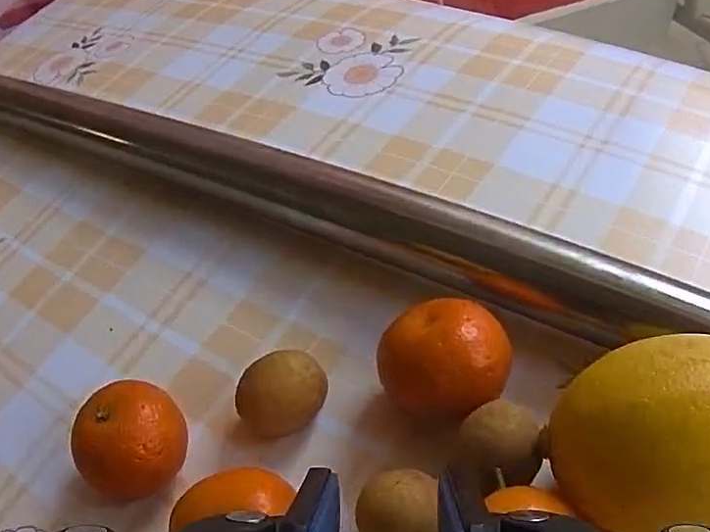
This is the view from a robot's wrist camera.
In image coordinates, is the yellow-green fruit at (675, 429) located right or left of the small brown fruit at (282, 389)?
right
Would a 1.6 cm gap between the fingers be wide enough for the small brown fruit at (282, 389)? True or false?
false
